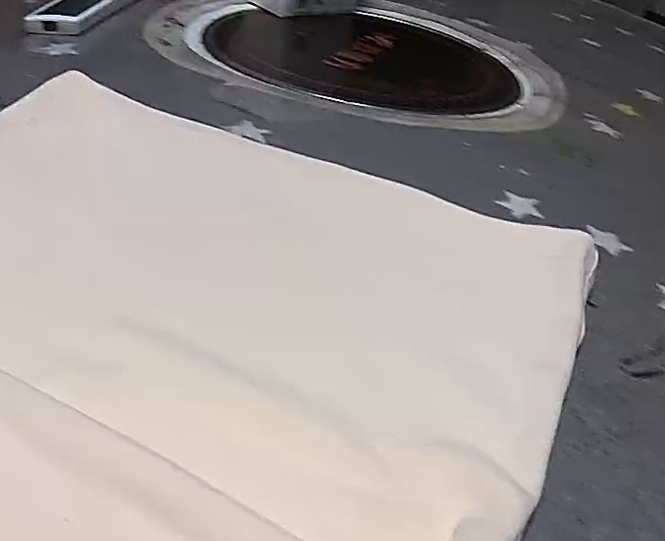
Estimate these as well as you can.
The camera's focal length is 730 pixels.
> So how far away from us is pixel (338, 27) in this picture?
58.6 centimetres from the camera.
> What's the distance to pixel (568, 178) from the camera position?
Looks like 40.3 centimetres.
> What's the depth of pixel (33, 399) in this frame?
I'd say 19.6 centimetres.
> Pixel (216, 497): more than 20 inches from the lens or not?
No
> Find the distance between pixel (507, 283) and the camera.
28.1 centimetres from the camera.
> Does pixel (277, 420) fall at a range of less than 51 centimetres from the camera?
Yes
